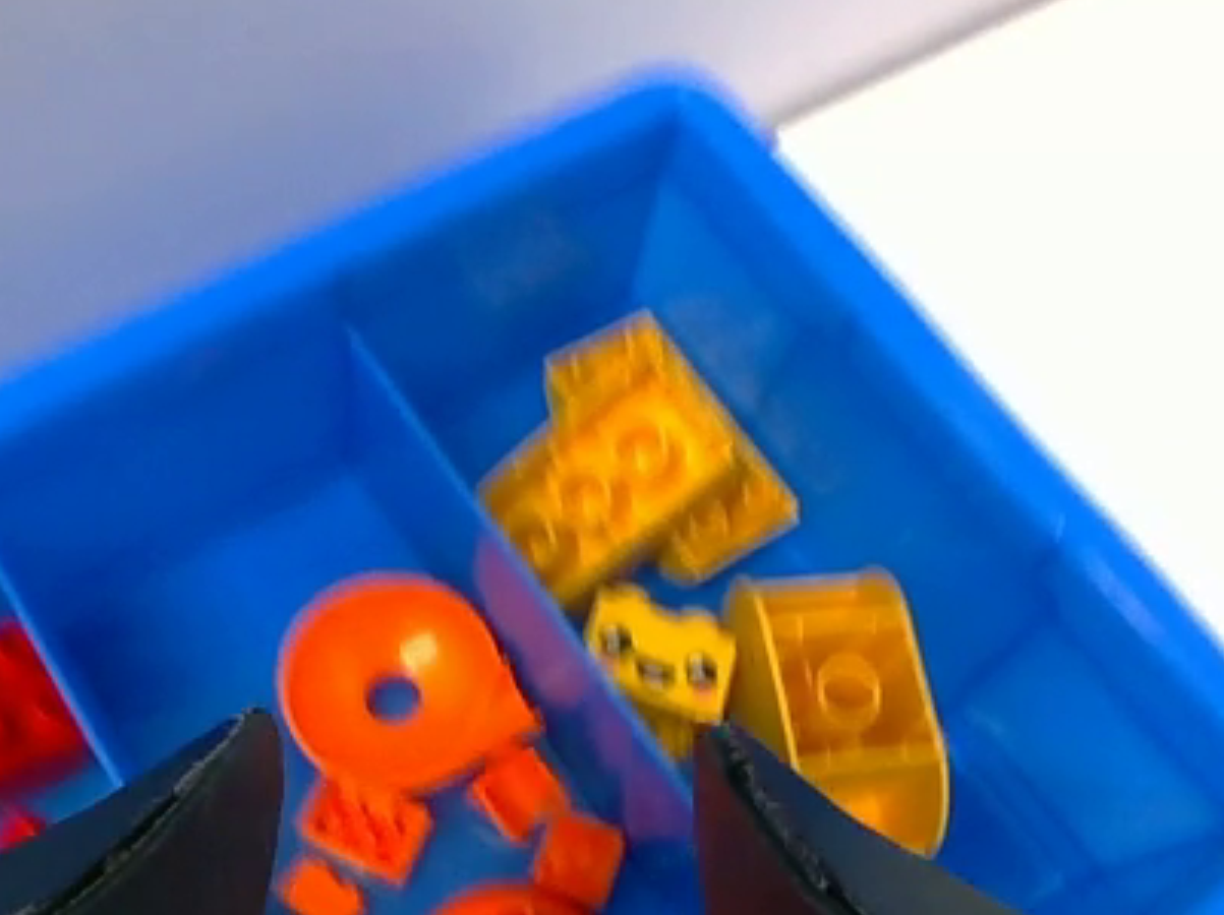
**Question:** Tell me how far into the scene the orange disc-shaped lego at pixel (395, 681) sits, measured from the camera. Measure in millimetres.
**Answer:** ~271 millimetres

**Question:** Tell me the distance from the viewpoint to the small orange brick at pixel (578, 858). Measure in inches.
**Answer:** ~10.1 inches

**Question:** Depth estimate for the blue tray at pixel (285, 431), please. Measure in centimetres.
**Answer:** ~26.2 centimetres

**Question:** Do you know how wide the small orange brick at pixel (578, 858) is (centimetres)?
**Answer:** ~1.7 centimetres

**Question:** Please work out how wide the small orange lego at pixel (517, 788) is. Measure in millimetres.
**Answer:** ~17 millimetres

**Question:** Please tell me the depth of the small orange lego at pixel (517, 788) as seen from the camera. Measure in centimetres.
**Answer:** ~26.4 centimetres

